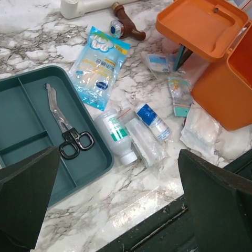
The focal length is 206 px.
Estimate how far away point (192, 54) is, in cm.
53.5
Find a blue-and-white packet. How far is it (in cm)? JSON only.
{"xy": [98, 65], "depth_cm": 41.9}
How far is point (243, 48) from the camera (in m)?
0.554
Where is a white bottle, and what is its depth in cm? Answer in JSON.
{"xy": [118, 135], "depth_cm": 35.2}
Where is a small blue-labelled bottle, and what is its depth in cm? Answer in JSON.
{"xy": [153, 120], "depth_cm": 40.7}
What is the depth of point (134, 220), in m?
0.358
